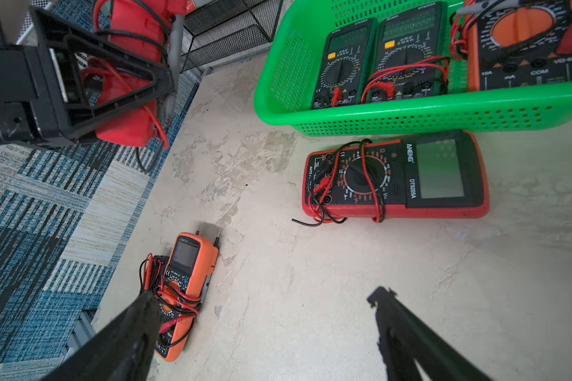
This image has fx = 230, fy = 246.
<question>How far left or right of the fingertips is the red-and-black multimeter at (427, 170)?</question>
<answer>right: 171 mm</answer>
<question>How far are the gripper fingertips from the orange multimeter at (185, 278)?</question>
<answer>about 314 mm</answer>
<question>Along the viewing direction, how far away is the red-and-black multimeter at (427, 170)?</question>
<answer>about 239 mm</answer>
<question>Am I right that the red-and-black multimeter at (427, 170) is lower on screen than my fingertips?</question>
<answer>no</answer>
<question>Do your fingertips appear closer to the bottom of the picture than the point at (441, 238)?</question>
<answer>yes</answer>
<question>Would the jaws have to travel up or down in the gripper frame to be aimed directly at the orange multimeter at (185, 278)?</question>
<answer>down</answer>
